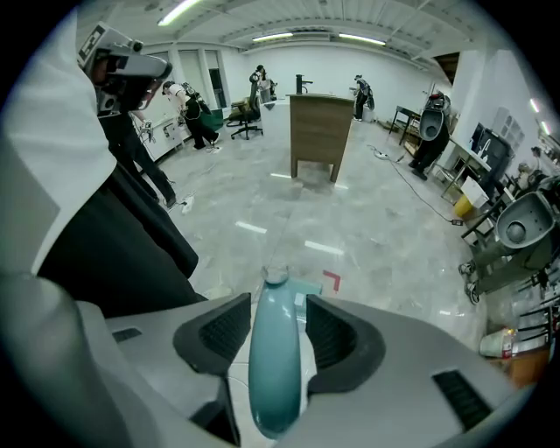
the depth at the surface at <224, 162> (inches)? A rough figure will do.
65 inches
depth from camera for the wooden cabinet seen at <319, 136>
(in inches) A rough figure will do.
37 inches
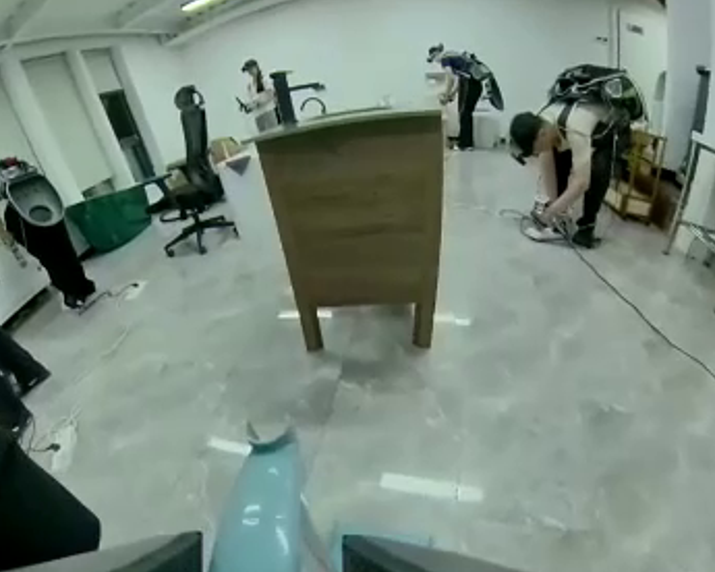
the depth at the wooden desk seen at <361, 220> (inches)? A rough figure will do.
38 inches
depth from camera for the surface at <36, 345>
(in inches) A rough figure will do.
63 inches
